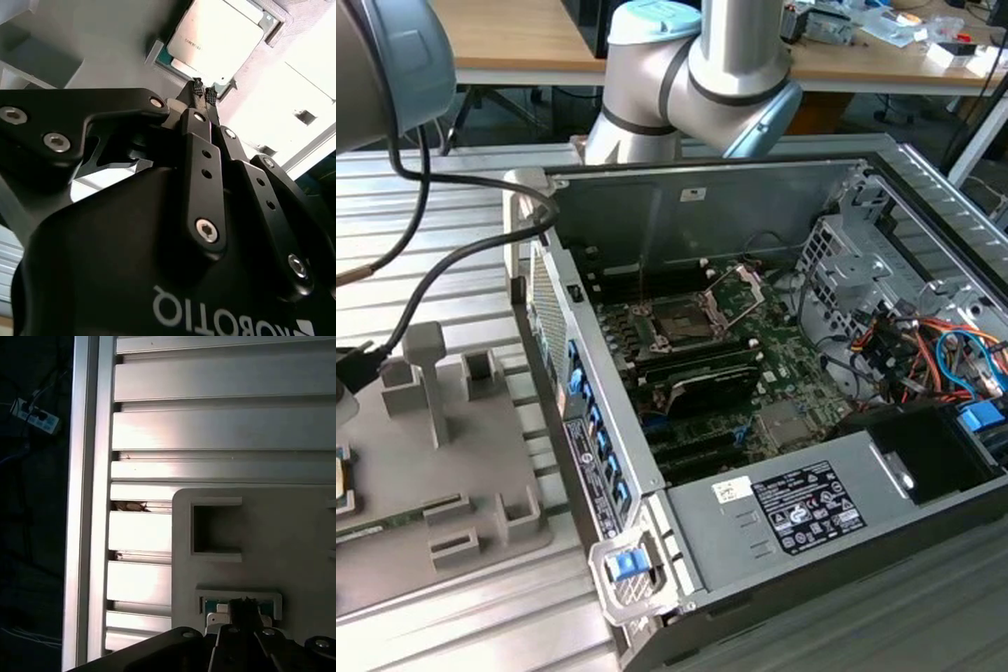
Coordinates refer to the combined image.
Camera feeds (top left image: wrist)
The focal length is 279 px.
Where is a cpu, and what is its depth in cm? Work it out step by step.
Position in the image: (220, 38)
Endpoints: (183, 17), (247, 57)
Size in pixels = sqrt((247 - 183)^2 + (57 - 17)^2) = 75 px
Actual size: about 4.4 cm
Depth = focal length * actual size / size in pixels = 279 * 4.4 / 75 = 16.4 cm
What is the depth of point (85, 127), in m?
0.086
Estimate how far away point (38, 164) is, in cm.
7.0
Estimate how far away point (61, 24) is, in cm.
16.5
